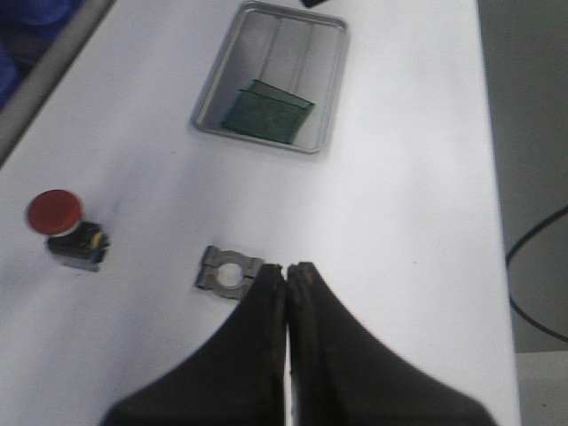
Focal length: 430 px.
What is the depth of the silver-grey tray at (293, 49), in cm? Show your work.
True size ~ 14.9 cm
Opposite edges: (215, 63), (337, 89)
Size in the image = sqrt((337 - 215)**2 + (89 - 63)**2) = 125 px
Distance from the camera = focal length * true size / size in the image = 430 * 14.9 / 125 = 51.3 cm
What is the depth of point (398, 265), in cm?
39.5
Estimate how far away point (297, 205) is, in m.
0.425
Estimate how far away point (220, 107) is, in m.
0.488
